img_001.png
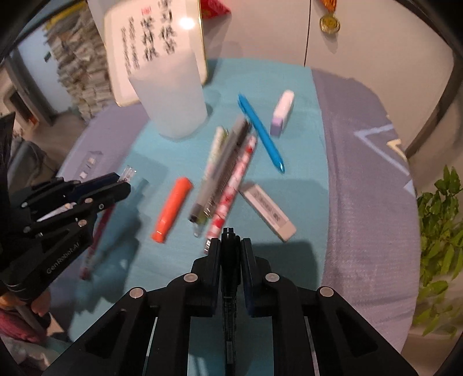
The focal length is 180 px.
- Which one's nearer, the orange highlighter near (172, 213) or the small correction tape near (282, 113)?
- The orange highlighter.
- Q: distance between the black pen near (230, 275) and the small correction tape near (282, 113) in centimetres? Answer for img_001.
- 18 cm.
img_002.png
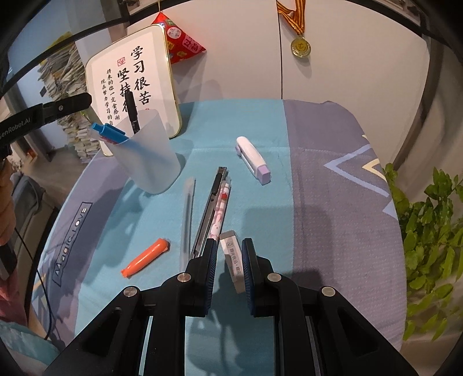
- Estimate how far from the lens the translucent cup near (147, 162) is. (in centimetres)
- 19 cm.
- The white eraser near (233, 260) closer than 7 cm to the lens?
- Nope.
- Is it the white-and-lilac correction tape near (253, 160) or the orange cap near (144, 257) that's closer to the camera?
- The orange cap.
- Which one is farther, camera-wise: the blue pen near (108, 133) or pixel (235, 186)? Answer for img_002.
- Pixel (235, 186).
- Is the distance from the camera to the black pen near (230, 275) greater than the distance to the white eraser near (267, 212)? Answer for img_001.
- Nope.
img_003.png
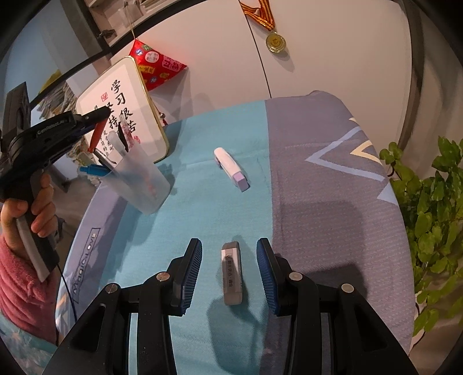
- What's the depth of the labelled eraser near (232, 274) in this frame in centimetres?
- 15 cm.
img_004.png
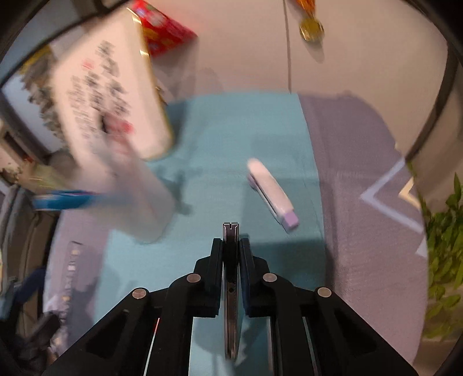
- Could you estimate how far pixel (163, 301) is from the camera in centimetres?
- 6 cm.
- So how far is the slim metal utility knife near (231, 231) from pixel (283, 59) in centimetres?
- 46 cm.
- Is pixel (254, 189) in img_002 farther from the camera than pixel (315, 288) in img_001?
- Yep.
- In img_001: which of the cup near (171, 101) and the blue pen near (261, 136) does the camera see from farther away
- The blue pen.
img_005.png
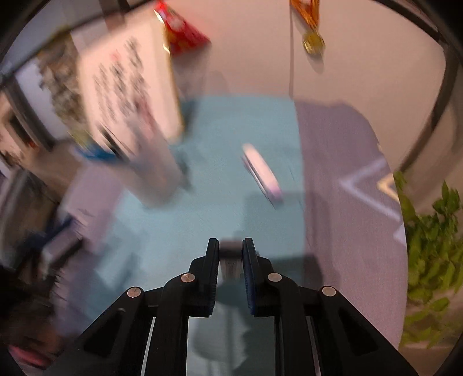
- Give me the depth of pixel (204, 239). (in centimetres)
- 19 cm.
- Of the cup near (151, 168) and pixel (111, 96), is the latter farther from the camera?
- Yep.
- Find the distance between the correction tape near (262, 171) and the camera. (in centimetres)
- 20 cm.
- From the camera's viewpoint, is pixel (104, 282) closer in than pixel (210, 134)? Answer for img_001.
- Yep.
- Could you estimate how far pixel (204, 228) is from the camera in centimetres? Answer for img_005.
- 20 cm.
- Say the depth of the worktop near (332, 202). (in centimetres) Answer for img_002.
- 19 cm.
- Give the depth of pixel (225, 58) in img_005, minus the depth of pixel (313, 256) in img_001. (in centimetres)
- 28 cm.
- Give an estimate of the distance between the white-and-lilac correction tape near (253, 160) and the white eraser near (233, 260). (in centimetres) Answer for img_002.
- 12 cm.
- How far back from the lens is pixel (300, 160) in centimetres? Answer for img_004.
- 19 cm.
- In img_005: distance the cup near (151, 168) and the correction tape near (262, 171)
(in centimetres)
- 12 cm.
